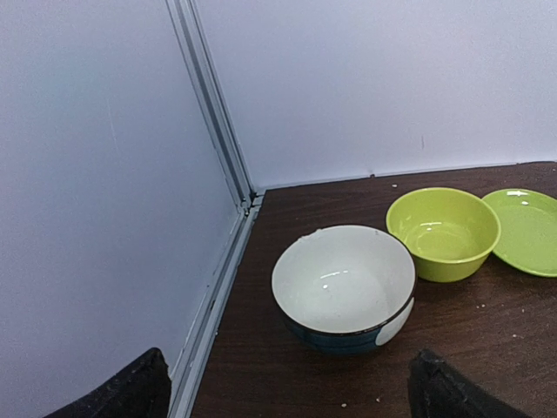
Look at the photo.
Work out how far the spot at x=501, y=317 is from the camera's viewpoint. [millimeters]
About 201 millimeters.

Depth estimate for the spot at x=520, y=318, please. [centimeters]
About 19.4 centimeters.

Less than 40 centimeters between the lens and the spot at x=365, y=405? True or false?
True.

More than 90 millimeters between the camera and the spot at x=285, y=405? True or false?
True.

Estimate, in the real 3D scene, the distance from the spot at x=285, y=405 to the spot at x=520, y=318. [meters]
About 0.217 meters.

